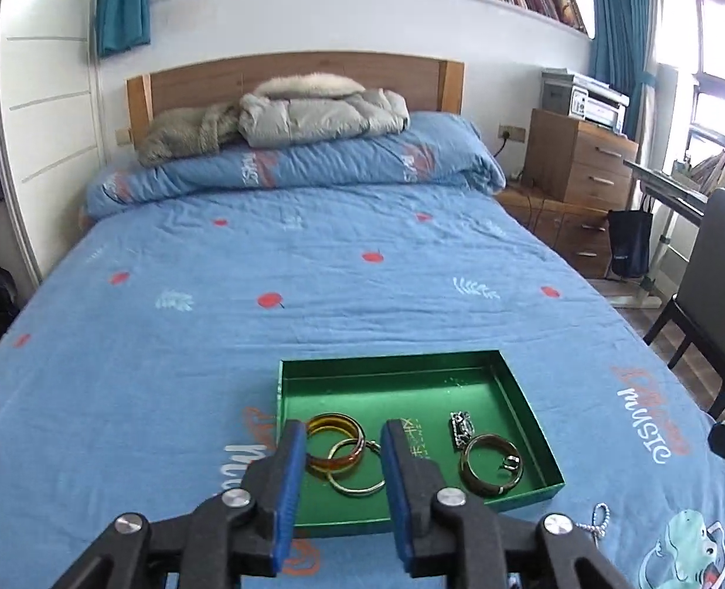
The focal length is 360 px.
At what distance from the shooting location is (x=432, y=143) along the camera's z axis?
1233 millimetres

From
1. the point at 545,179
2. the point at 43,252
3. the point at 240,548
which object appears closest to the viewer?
the point at 240,548

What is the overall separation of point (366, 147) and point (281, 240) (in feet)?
1.875

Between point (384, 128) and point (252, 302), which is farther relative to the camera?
point (384, 128)

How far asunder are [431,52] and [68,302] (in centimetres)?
174.2

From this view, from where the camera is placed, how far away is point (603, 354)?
529 mm

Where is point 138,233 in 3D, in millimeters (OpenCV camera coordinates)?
(-630, -191, 874)

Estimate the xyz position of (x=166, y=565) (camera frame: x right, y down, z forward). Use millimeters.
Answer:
(-47, 63, 58)

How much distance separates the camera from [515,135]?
1719 millimetres

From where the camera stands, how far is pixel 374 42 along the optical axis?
4.529 feet

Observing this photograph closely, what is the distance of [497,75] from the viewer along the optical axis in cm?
152.1

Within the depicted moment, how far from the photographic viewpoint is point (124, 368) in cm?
44.7

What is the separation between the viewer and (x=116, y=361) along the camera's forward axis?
1.503 ft

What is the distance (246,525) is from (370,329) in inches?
19.31

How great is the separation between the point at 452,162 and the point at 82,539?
4.610 feet

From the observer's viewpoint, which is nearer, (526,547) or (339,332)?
(526,547)

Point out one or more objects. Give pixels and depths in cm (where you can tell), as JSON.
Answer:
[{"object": "dark bangle", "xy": [492, 465]}, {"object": "gold hoop", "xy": [357, 470]}, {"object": "folded quilt", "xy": [290, 169], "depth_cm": 113.4}, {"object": "green tray", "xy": [407, 385], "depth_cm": 45.5}, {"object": "amber bangle", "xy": [334, 444]}, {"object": "watch", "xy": [461, 431], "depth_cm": 38.5}]

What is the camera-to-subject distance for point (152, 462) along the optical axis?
32.7 cm
